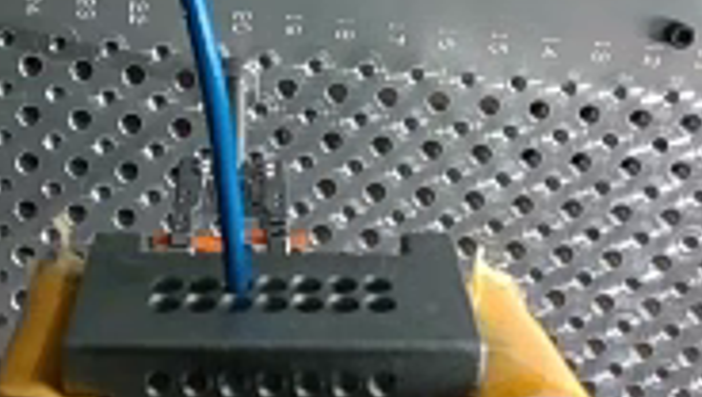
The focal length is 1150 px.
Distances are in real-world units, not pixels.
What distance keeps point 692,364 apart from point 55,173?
10.95 inches

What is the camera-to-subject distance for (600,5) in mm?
446

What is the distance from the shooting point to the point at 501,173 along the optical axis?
1.531ft

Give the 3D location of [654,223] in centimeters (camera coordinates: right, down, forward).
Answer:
(12.2, 1.0, 48.0)

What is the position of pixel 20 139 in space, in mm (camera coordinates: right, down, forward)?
(-130, -23, 443)

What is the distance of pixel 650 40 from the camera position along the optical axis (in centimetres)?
45.2

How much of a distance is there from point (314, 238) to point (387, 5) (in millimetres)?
100

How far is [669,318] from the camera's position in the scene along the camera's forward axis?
19.52 inches

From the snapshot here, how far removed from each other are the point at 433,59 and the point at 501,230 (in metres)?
0.08

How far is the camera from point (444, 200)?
468mm

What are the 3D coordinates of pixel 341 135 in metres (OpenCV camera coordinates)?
(-0.004, -0.025, 0.455)

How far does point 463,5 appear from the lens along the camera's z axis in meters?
0.44

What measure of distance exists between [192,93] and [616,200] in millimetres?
176

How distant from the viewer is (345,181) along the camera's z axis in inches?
18.17

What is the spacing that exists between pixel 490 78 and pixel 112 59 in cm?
14.7

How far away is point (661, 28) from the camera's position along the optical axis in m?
0.45

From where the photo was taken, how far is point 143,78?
443 millimetres

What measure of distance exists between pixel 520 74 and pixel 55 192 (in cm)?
19.1
